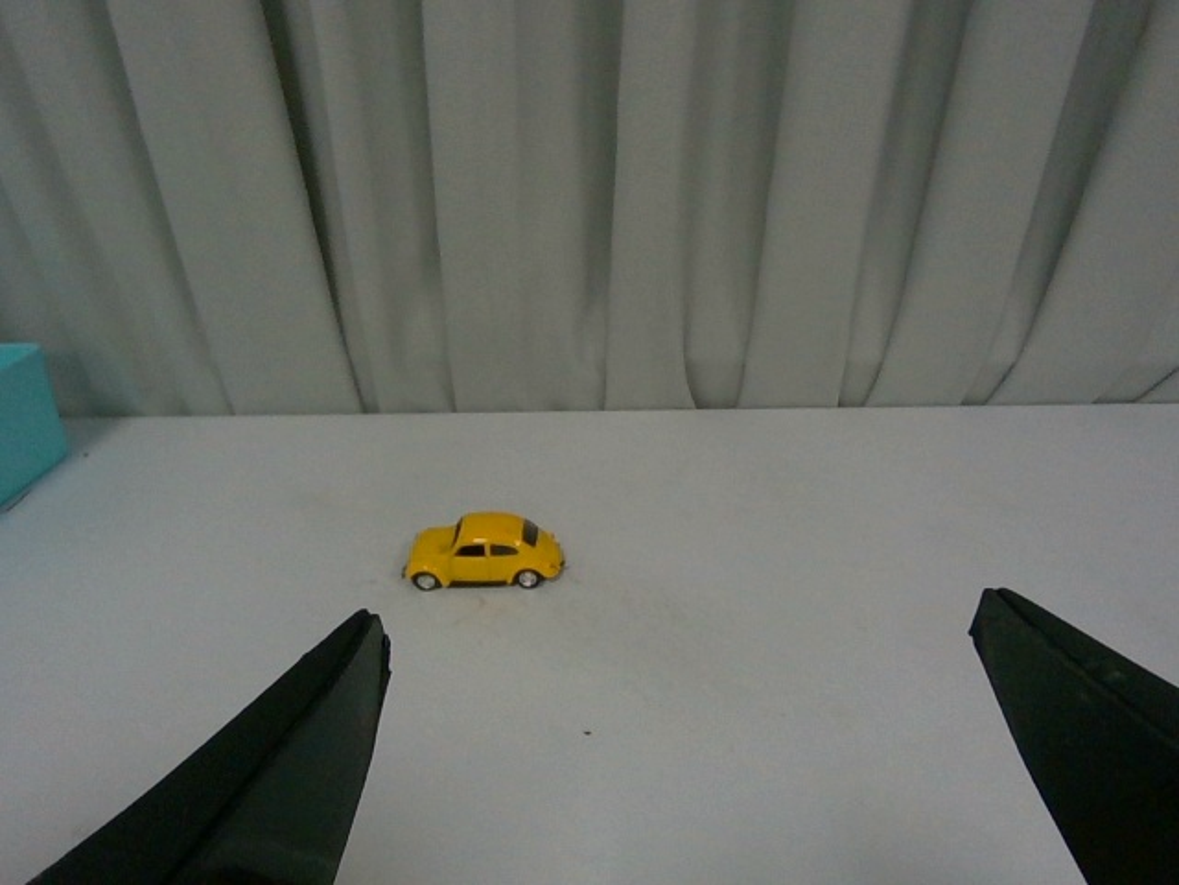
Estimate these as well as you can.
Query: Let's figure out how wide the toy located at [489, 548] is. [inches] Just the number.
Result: 1.8
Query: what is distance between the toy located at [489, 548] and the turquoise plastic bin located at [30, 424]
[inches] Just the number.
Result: 16.4
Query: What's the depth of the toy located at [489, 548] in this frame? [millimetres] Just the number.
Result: 466
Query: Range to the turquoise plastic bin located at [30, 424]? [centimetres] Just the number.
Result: 58.8
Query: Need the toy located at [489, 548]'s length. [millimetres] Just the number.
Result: 98
